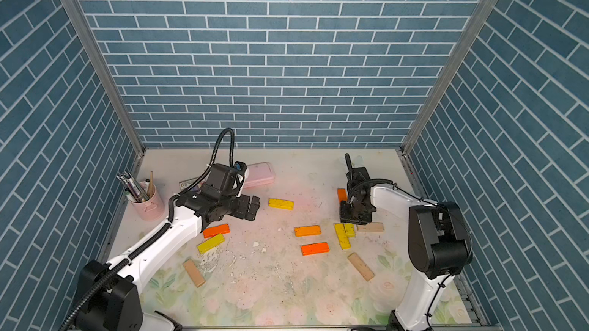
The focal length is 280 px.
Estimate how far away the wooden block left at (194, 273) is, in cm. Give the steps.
Actual size ≈ 9.4 cm
Opposite edges: (186, 261), (202, 285)
Size in the image = √((202 − 186)² + (285 − 261)²) = 29 px
Depth = focal length × actual size / size in the image = 280 × 9.4 / 29 = 90.8 cm
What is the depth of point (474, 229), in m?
0.882
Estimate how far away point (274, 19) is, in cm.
85.3
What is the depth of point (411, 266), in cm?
56.4
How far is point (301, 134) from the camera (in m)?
1.213
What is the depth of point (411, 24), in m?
0.874
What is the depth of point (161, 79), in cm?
101.1
